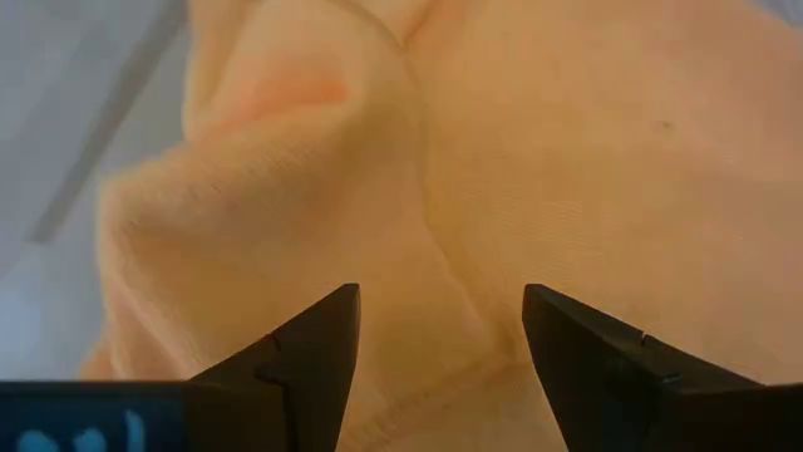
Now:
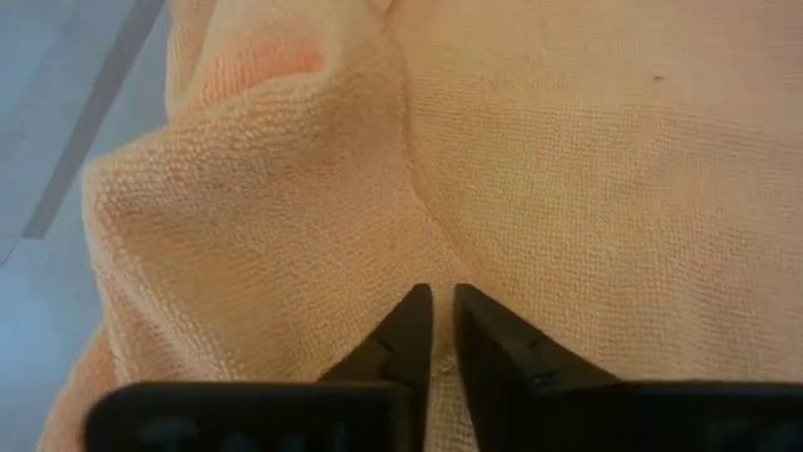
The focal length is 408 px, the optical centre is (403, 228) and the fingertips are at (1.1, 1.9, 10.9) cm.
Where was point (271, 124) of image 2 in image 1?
[291, 150]
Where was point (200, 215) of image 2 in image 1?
[211, 236]
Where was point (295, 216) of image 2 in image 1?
[306, 239]
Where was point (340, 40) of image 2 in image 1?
[364, 75]
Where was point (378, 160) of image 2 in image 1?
[390, 190]
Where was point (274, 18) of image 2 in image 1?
[300, 48]
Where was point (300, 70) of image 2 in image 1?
[323, 101]
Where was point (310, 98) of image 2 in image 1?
[332, 128]
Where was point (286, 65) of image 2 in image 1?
[309, 96]
